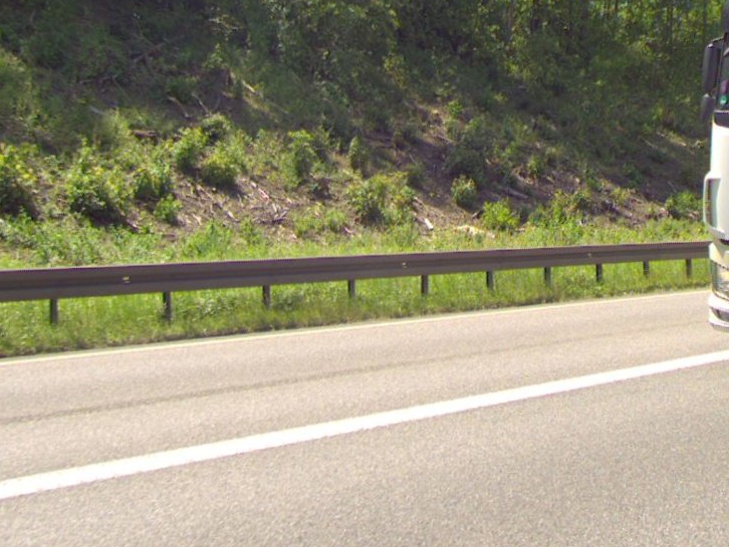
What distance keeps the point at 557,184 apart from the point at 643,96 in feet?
74.7

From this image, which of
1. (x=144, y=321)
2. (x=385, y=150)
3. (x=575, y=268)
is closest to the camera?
(x=144, y=321)

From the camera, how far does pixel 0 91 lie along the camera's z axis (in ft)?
82.0

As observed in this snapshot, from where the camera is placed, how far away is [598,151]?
40.5 meters

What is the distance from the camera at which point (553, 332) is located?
10905 millimetres

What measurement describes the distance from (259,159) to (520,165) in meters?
11.3

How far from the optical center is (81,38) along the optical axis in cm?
3071

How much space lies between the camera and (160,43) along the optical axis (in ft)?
113

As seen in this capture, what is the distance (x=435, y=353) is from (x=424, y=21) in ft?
139

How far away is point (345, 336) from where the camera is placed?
10567 mm

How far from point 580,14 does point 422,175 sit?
37.2 metres

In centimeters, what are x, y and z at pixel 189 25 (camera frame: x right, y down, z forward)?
(-666, -909, 3711)

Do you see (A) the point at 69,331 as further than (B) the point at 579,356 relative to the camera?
Yes

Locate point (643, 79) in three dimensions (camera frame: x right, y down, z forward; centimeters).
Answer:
(1566, -1045, 5462)

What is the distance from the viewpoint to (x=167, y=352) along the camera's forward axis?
372 inches

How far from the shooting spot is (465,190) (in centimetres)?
2928

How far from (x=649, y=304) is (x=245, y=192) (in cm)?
1310

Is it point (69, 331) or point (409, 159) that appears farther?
point (409, 159)

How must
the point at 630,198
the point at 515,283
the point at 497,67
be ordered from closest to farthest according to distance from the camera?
the point at 515,283 < the point at 630,198 < the point at 497,67

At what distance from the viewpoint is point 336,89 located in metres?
35.5

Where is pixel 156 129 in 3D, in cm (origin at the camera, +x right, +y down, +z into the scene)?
(-558, -374, 2641)

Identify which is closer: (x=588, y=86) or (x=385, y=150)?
(x=385, y=150)

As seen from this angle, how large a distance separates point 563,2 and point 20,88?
37.7 metres
